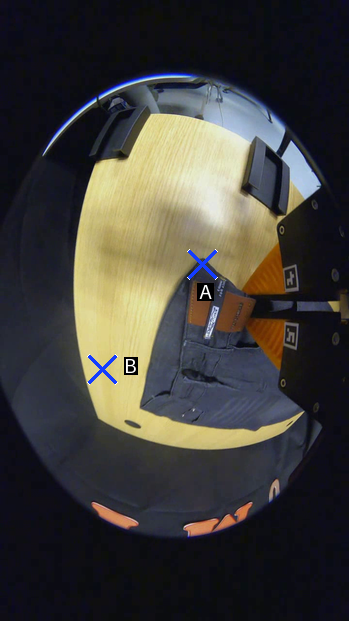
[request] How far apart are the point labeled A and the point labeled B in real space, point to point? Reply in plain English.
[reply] Between the point labeled A and the point labeled B, the distance is 272 mm.
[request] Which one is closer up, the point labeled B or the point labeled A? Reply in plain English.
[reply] Of the point labeled B and the point labeled A, the one in front from the camera's view is the point labeled A.
